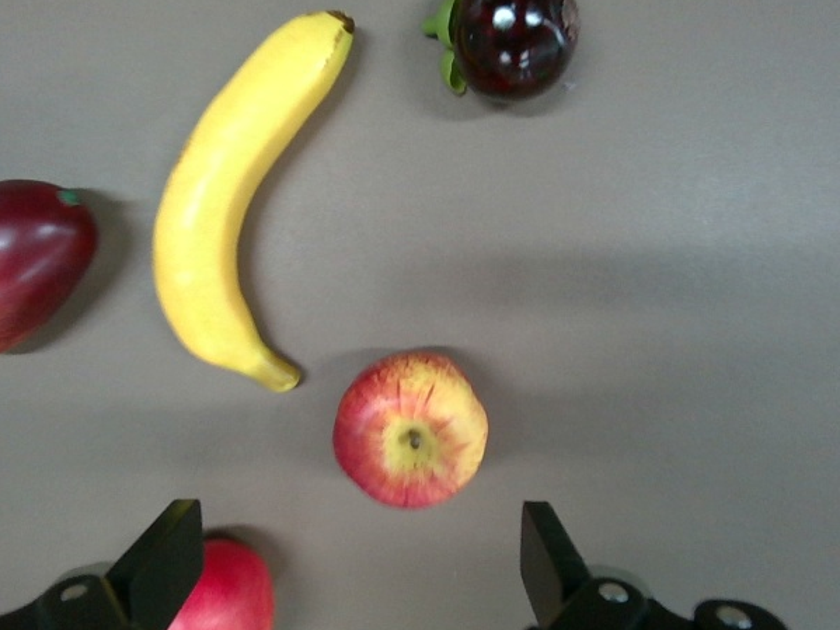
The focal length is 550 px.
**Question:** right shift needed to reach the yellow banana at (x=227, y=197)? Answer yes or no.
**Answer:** no

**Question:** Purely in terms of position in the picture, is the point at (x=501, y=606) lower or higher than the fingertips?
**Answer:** lower

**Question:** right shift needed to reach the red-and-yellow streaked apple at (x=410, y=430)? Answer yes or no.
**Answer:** yes

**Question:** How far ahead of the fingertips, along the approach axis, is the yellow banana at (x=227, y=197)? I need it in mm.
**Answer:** approx. 107 mm

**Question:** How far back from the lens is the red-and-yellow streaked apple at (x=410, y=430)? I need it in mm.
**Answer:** approx. 245 mm

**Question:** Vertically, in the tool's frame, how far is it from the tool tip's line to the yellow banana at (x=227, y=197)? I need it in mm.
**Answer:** up 115 mm

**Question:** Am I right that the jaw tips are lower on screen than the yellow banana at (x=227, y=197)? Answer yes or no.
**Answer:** yes

